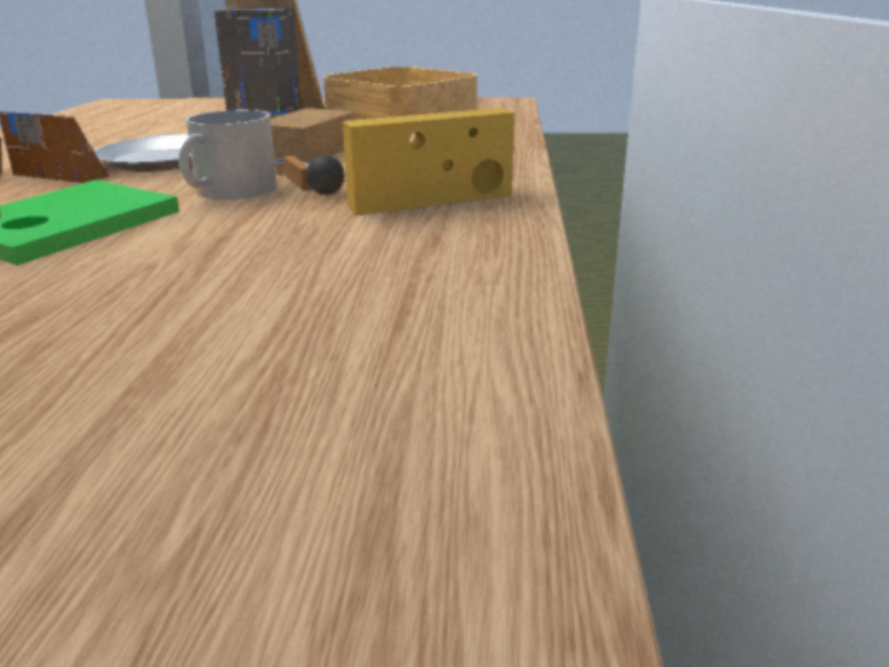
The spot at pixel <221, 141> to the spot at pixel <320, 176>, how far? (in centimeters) Around 10 cm
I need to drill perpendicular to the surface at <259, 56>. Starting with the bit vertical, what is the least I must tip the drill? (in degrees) Around 90 degrees
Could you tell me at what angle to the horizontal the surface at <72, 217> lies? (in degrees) Around 1 degree
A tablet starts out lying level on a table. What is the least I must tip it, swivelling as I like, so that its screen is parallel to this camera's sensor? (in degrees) Around 63 degrees
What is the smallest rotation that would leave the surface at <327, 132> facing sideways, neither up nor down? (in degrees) Around 0 degrees
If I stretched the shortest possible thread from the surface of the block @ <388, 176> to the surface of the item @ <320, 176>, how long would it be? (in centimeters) Around 4 cm
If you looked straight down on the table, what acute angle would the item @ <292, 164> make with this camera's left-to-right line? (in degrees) Around 63 degrees
